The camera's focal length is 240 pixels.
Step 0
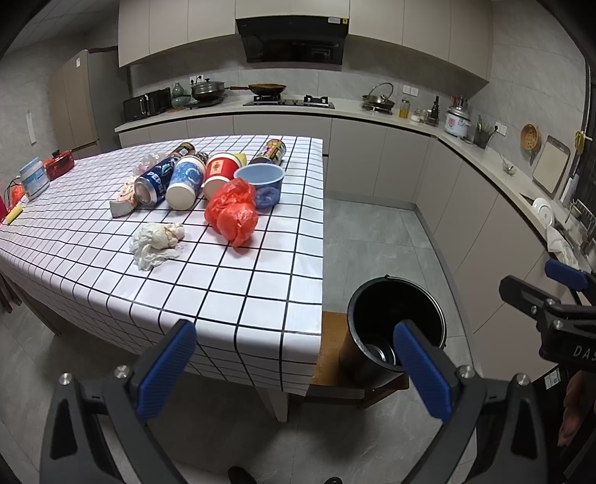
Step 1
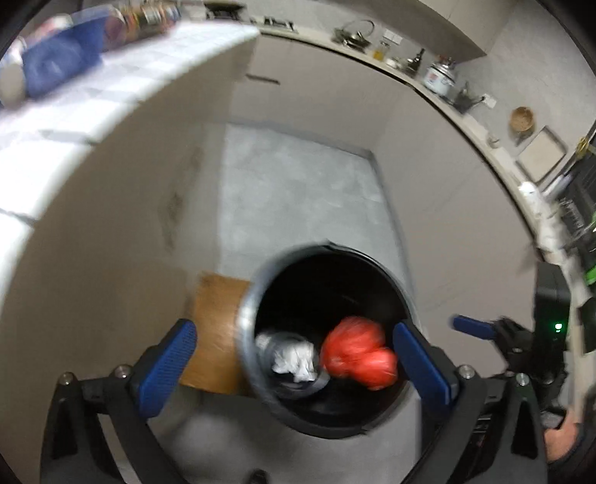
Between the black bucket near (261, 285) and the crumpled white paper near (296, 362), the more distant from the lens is the crumpled white paper.
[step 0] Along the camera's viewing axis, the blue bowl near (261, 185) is 0.343 metres out.
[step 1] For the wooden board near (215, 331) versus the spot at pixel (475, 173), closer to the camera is the wooden board near (215, 331).
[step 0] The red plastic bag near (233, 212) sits 0.287 metres from the camera.
